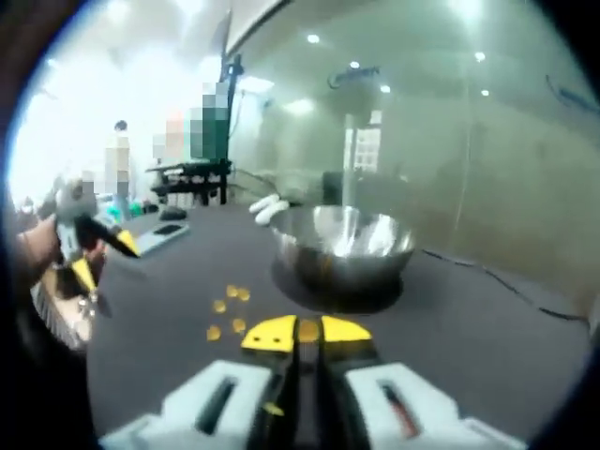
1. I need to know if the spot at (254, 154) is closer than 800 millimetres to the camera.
No.
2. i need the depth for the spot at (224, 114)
About 750 millimetres.
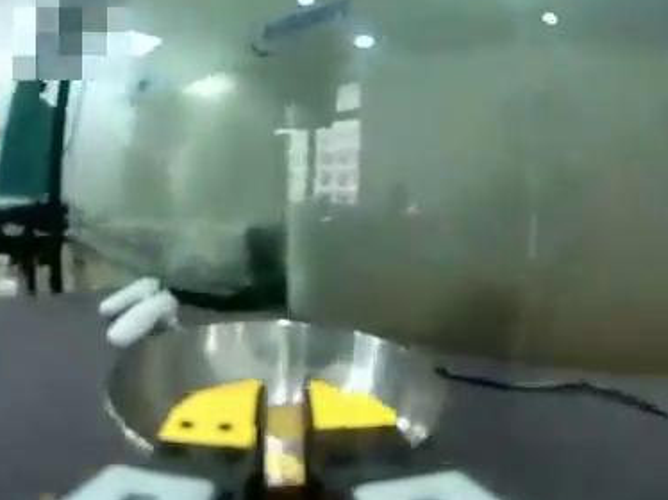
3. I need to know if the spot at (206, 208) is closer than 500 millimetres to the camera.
No.
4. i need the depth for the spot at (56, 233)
About 690 millimetres.
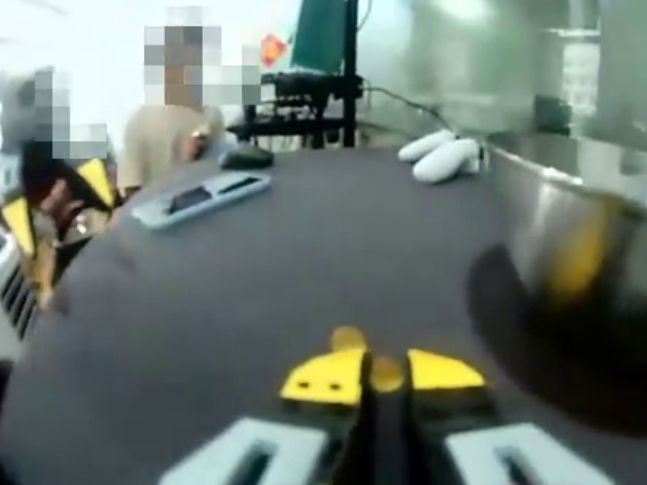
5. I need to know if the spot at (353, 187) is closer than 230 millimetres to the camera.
No.
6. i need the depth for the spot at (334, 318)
About 156 millimetres.
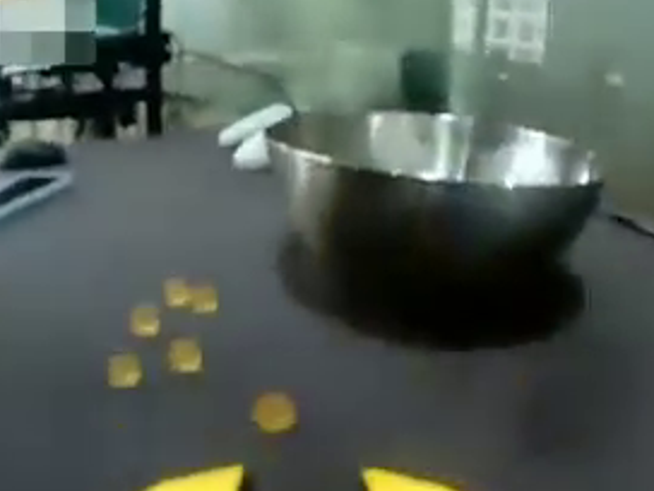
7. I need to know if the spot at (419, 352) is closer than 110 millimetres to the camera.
No.
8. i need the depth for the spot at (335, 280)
About 312 millimetres.
